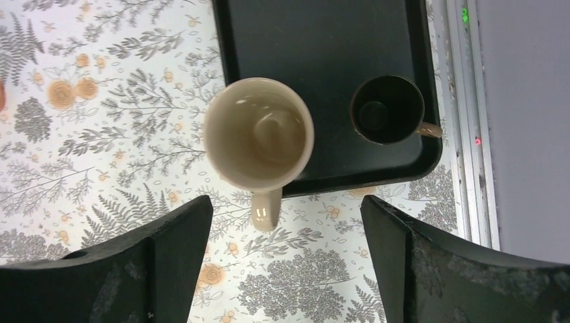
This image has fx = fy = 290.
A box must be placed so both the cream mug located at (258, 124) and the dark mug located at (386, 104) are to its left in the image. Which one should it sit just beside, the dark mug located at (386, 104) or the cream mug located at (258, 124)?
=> the dark mug
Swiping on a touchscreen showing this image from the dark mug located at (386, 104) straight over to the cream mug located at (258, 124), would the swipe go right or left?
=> left
